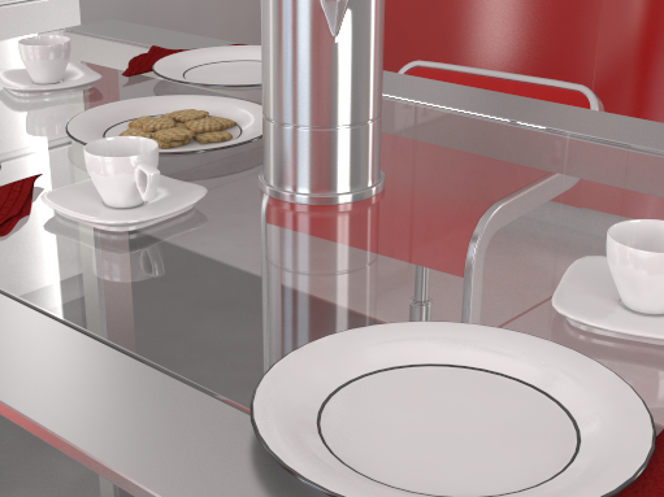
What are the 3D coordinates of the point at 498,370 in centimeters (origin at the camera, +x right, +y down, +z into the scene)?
(10, 7, 70)

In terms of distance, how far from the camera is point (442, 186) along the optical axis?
3.37 ft

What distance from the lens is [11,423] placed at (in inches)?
101

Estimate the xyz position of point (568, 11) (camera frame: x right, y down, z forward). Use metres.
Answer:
(0.69, -0.70, 3.47)

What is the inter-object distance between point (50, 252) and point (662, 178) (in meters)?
0.54

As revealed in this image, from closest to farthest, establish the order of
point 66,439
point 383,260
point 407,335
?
point 66,439 → point 407,335 → point 383,260

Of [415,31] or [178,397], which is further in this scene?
[415,31]

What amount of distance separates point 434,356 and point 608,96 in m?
2.89

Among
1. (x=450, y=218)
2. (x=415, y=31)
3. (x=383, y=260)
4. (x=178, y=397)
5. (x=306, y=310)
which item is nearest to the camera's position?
(x=178, y=397)

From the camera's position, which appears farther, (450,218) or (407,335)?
(450,218)

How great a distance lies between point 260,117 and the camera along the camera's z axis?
3.90 feet

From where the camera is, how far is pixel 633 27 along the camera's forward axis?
3355 mm

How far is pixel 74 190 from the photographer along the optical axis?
98 cm

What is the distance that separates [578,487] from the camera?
569 millimetres

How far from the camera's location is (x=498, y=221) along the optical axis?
947mm

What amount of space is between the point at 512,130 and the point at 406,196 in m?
0.24

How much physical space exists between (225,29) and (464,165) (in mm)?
2975

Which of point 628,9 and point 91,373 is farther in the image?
point 628,9

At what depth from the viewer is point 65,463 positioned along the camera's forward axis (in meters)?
2.41

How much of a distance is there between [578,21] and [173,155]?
2570 mm

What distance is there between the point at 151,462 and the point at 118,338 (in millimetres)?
153

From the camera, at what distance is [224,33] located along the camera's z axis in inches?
155

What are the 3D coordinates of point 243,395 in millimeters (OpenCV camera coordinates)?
(-52, 86, 675)
